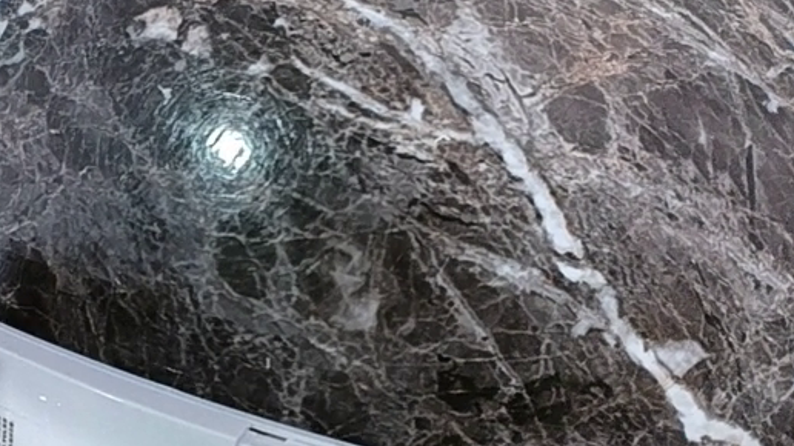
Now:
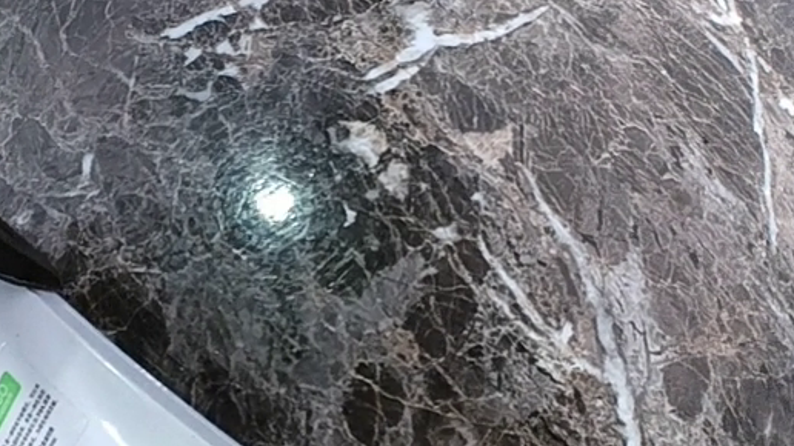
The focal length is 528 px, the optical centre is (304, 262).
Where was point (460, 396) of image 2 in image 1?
[327, 212]
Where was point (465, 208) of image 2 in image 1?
[270, 37]
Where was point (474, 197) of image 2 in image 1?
[276, 24]
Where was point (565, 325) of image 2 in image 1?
[412, 102]
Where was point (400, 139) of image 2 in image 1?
[192, 6]
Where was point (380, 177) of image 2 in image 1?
[183, 47]
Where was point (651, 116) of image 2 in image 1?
out of view
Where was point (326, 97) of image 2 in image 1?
[118, 3]
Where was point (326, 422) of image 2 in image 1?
[208, 290]
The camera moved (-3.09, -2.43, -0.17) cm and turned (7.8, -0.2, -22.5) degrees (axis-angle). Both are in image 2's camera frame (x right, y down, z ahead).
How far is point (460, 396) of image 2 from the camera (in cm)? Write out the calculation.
Same point in image 1: (327, 212)
Lens distortion: too large to triangulate
Depth by eye: about 11.9 cm
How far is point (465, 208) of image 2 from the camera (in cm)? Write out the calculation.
Same point in image 1: (270, 37)
Lens distortion: too large to triangulate
Depth by eye: about 13.2 cm
